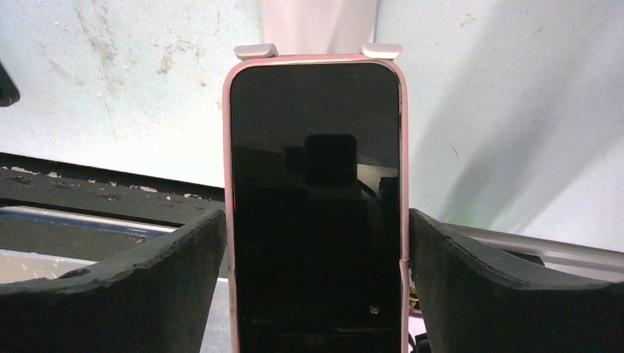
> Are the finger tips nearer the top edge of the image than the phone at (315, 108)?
no
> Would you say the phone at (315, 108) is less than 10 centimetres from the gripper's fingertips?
yes
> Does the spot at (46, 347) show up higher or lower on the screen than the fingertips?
lower
